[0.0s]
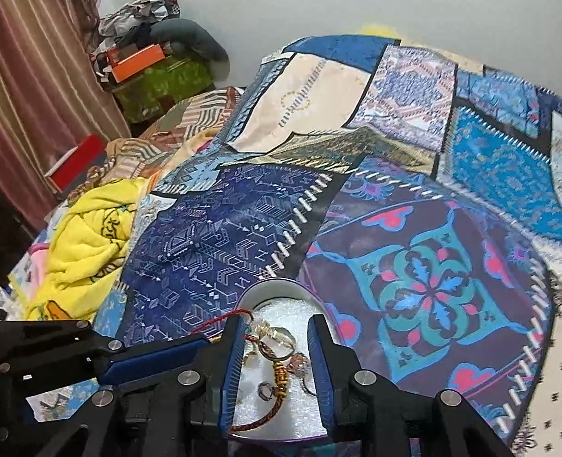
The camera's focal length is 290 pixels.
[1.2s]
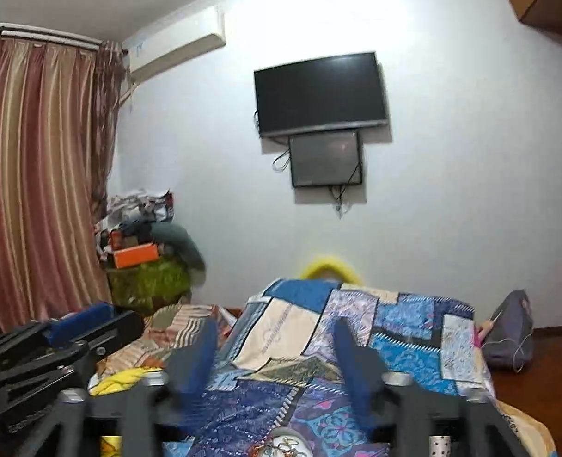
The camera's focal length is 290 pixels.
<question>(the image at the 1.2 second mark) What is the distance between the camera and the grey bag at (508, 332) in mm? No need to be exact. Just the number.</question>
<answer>1082</answer>
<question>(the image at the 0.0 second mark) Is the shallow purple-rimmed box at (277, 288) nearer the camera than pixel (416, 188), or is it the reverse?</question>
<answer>shallow purple-rimmed box at (277, 288)</answer>
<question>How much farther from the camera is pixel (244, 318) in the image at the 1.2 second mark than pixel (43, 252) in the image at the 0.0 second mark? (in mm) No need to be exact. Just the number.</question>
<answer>330</answer>
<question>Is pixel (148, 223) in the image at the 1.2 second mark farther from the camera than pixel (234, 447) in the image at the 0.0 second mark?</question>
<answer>Yes</answer>
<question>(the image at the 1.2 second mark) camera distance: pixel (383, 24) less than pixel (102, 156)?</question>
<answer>Yes</answer>
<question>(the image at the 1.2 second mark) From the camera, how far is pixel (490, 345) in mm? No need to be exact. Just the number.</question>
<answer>1113</answer>
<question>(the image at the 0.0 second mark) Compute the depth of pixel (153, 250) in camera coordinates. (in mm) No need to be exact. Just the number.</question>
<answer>254</answer>
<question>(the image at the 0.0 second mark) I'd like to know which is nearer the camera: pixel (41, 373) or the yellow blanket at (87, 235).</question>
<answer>pixel (41, 373)</answer>
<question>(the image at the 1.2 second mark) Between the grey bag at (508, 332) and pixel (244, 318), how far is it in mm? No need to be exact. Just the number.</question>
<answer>1367</answer>
